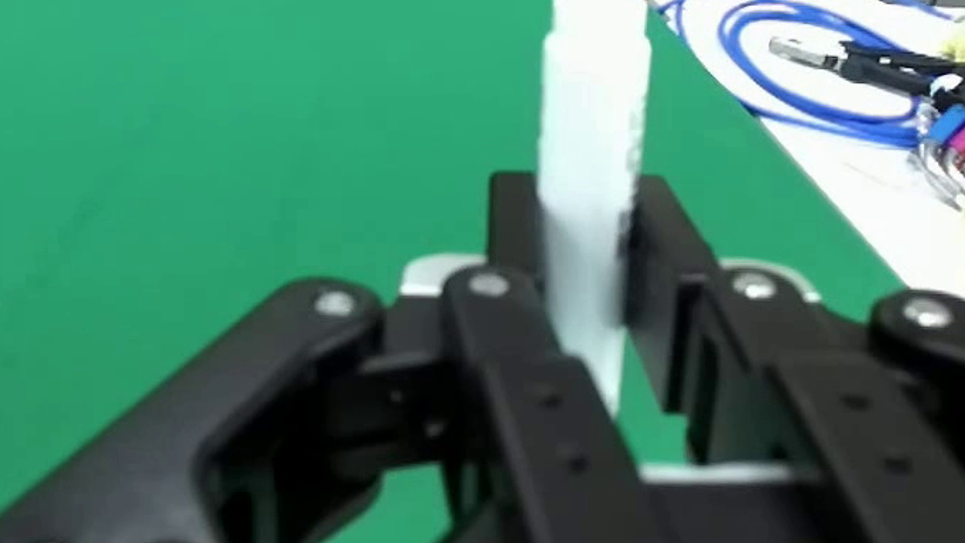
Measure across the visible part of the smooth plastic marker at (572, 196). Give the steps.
Actual size ≈ 1.4 cm
Edge pixels: (539, 194), (632, 202)
Size in the image = √((632 − 539)² + (202 − 194)²) = 93 px
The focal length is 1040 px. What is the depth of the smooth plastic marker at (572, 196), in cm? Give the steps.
Distance from the camera = focal length × actual size / size in the image = 1040 × 1.4 / 93 = 15.7 cm
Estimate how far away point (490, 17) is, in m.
0.76
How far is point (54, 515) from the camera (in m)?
0.09
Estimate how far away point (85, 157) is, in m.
0.54
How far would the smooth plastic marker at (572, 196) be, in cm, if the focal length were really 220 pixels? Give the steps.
Distance from the camera = focal length × actual size / size in the image = 220 × 1.4 / 93 = 3.3 cm
